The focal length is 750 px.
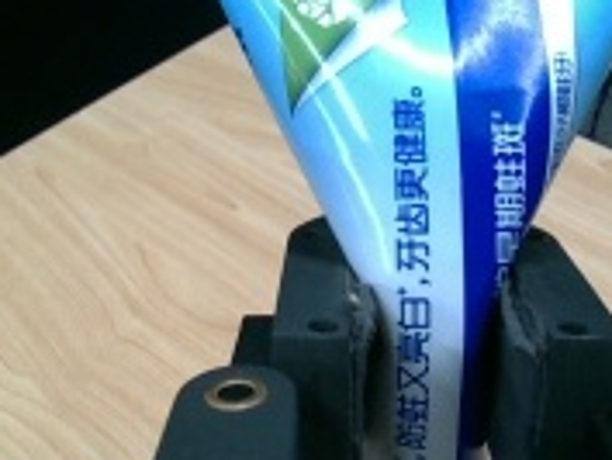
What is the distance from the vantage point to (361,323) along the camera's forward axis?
82mm

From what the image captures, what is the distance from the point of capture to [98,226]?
462 millimetres

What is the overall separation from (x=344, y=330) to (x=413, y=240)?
0.56 inches

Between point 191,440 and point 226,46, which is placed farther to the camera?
point 226,46

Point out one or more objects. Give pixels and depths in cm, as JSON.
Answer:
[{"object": "tube", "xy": [427, 150], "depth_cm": 8.1}]

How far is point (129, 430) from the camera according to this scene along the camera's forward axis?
1.163 ft

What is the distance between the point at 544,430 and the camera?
0.246 feet

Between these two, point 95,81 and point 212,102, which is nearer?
point 212,102

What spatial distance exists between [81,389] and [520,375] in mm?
333

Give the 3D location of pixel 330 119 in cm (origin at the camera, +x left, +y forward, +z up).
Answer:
(-0.3, 8.3, 1.2)

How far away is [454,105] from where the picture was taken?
0.08 metres

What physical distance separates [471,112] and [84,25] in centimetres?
84.6

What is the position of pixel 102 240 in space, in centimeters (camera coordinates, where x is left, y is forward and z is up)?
(12.0, 45.3, -0.6)

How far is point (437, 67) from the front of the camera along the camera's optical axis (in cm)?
7.9

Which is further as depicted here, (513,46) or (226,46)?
(226,46)

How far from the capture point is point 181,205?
0.46 m

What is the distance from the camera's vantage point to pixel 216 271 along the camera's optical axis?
42.0cm

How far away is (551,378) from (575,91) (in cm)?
3.2
